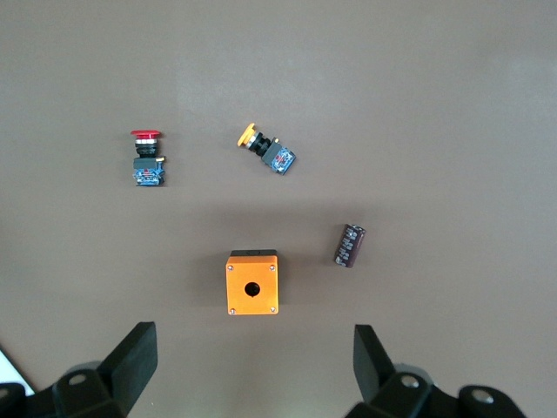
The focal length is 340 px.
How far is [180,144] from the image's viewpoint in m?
0.496

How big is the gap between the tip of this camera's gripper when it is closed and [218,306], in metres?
0.407

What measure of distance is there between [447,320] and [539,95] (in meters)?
0.376

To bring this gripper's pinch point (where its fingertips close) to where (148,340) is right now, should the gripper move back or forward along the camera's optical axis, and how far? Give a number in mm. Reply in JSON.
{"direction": "back", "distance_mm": 22}

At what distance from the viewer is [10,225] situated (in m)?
0.513

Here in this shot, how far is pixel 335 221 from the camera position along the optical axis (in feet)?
1.720

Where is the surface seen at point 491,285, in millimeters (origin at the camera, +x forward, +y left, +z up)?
(552, -348, -124)

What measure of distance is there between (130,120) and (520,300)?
2.246ft

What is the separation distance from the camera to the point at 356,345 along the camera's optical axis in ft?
0.469

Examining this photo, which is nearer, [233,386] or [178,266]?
[178,266]

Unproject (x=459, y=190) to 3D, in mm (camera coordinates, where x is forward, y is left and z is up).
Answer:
(518, -276, 31)

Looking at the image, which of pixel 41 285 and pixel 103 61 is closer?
pixel 103 61

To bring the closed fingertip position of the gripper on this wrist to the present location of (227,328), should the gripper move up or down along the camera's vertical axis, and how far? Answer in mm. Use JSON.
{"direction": "down", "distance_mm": 137}

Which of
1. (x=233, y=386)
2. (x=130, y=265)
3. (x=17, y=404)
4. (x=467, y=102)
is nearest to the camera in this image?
(x=17, y=404)

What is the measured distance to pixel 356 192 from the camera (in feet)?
1.690

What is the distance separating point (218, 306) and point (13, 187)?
360 millimetres

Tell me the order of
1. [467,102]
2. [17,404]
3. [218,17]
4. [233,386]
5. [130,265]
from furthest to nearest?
[233,386]
[130,265]
[467,102]
[218,17]
[17,404]

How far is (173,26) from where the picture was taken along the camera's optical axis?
463 millimetres

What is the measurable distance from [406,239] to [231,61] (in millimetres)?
378

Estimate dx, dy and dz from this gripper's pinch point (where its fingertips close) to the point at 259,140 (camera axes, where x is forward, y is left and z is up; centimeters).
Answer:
(30.6, 1.8, 15.7)

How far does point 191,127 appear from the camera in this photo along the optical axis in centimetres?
49.1

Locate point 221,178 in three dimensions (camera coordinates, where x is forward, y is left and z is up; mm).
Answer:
(507, 89, 47)

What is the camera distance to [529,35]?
1.559 ft

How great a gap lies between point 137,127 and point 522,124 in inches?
22.49

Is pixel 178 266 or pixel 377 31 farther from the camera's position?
pixel 178 266

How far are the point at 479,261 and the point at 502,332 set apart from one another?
140 millimetres

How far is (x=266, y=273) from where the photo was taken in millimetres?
473
